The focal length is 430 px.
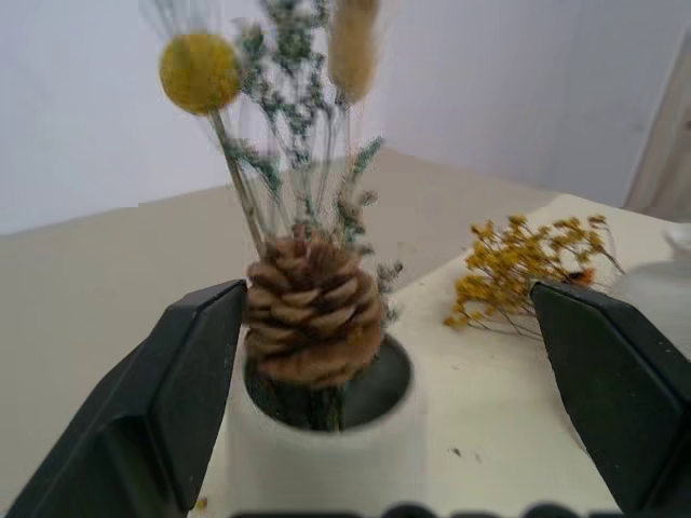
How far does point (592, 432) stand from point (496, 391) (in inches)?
9.42

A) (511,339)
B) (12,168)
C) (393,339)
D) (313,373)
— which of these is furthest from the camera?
(12,168)

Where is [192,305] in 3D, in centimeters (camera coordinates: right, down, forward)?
(-2.9, 0.8, 7.9)

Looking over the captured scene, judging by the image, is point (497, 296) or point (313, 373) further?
point (497, 296)

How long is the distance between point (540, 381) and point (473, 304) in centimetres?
9.8

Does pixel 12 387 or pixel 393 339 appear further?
pixel 12 387

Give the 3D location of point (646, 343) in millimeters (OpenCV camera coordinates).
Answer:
(49, 14, 70)

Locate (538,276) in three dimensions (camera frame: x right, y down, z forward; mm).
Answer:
(153, 12, 339)

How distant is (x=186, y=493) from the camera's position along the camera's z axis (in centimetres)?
6.9

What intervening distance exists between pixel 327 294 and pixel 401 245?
414 millimetres

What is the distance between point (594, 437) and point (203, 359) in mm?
74

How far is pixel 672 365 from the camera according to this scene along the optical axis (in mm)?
65

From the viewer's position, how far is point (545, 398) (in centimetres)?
29.8

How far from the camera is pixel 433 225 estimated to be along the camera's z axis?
57.0 centimetres

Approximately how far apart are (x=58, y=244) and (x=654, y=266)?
1.862 ft

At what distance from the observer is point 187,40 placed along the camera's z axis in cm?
14.1

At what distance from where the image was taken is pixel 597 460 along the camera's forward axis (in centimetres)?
7.8

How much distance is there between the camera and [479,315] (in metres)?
0.38

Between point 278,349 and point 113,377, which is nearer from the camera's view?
point 113,377

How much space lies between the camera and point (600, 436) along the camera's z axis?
0.08m

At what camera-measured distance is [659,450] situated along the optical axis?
6.3 centimetres

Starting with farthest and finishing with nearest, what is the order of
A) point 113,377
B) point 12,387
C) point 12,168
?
point 12,168 > point 12,387 > point 113,377

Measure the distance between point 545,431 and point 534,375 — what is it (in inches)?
2.19
